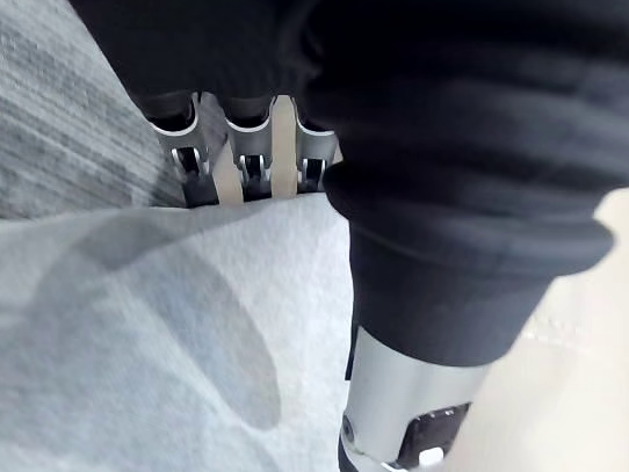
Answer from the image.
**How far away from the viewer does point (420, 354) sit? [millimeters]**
around 65 millimeters

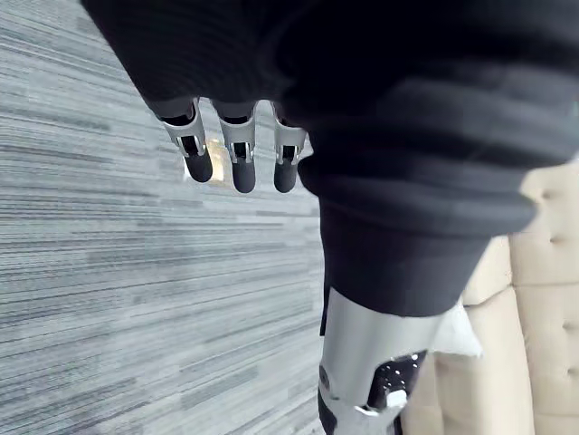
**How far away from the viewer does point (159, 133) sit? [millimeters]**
around 608 millimeters

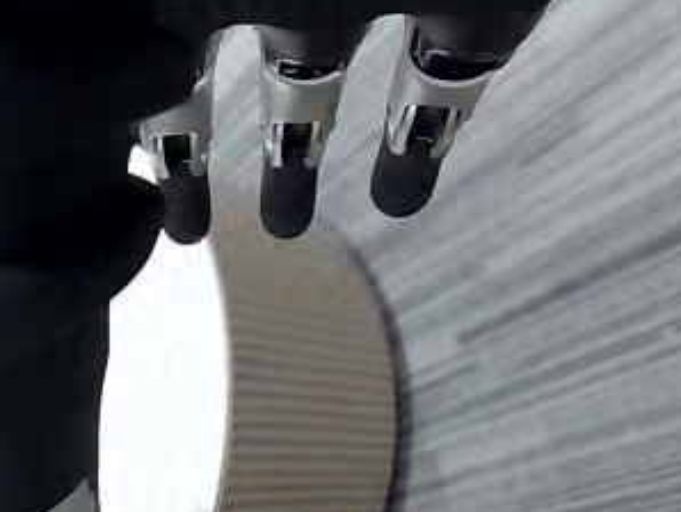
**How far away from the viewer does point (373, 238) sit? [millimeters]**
around 829 millimeters

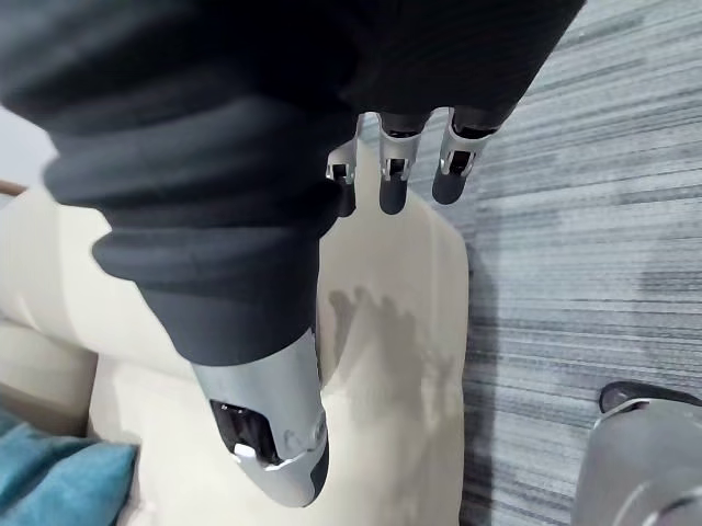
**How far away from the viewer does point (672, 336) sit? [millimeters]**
around 463 millimeters

